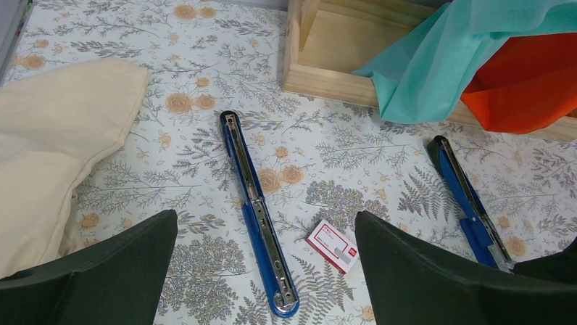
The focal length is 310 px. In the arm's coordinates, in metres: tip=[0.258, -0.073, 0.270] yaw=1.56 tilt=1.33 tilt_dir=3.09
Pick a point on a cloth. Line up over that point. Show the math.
Cloth: at (422, 72)
Spot straight below the gripper: (233, 284)
Gap right in the image ≈ 0.247 m
Gap up in the image ≈ 0.282 m
Image right, in the arm's axes = (cos(yaw), sin(yaw)) = (cos(1.56), sin(1.56)) = (0.011, 1.000)
Image up, in the arm's axes = (-sin(yaw), cos(yaw)) = (-1.000, 0.011)
Move = gap right · image right + gap up · image up = 0.247 · (0.011, 1.000) + 0.282 · (-1.000, 0.011) = (-0.279, 0.250) m
New position = tip + move = (0.258, -0.073) + (-0.279, 0.250) = (-0.021, 0.177) m
Distance to move = √((-0.279)² + 0.250²) = 0.375 m
Lined up to begin with (within 0.02 m)? 0.375 ≥ 0.02, so no
